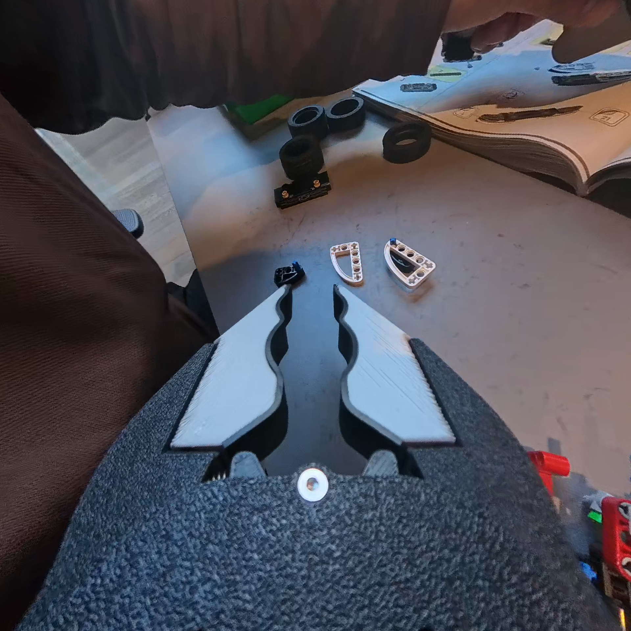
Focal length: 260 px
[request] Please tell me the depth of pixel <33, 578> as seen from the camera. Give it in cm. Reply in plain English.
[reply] From the viewpoint of this photo, pixel <33, 578> is 11 cm away.
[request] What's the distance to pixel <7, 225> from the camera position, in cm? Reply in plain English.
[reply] Pixel <7, 225> is at a depth of 13 cm.
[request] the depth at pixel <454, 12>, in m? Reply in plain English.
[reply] The depth of pixel <454, 12> is 0.19 m.
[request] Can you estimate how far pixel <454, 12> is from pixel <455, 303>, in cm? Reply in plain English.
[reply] distance from pixel <455, 303> to pixel <454, 12> is roughly 21 cm
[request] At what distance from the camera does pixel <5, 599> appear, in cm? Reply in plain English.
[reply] In this image, the depth of pixel <5, 599> is roughly 11 cm.
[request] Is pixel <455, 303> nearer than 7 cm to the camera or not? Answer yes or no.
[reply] no
